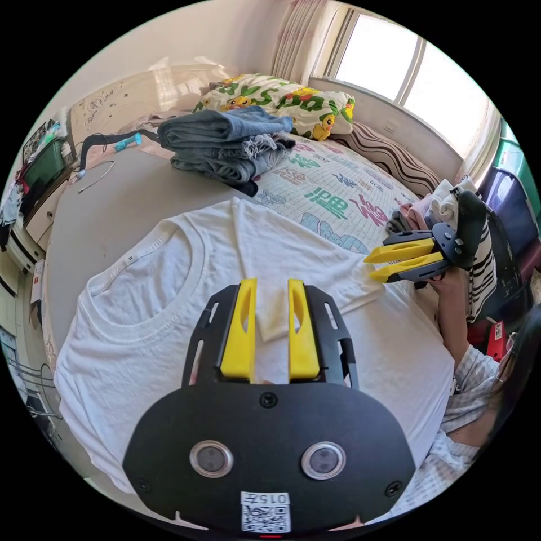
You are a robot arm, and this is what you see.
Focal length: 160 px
**Question:** I want to know how far the spot at pixel <295, 379> is from the camera. Measure in centimetres.
**Answer:** The spot at pixel <295, 379> lies at roughly 6.0 centimeters from the camera.

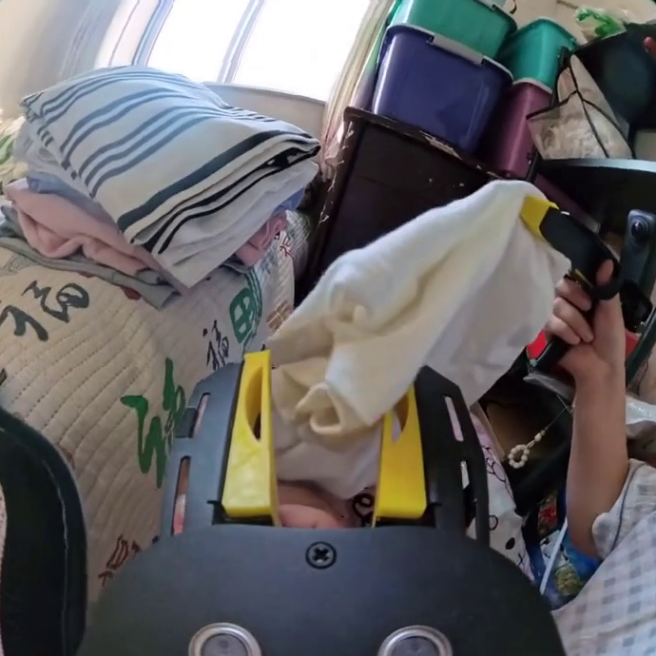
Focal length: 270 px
**Question:** I want to know how far the spot at pixel <144, 383> is from the camera. Measure in centimetres.
**Answer:** The spot at pixel <144, 383> lies at roughly 19.2 centimeters from the camera.

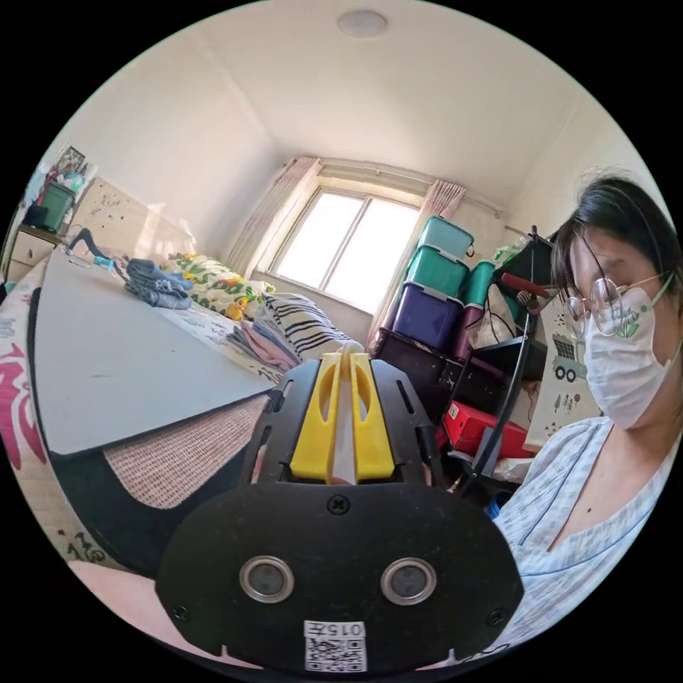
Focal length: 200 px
**Question:** I want to know how far the spot at pixel <435, 202> is from the camera. Measure in centimetres.
**Answer:** The spot at pixel <435, 202> lies at roughly 180.4 centimeters from the camera.

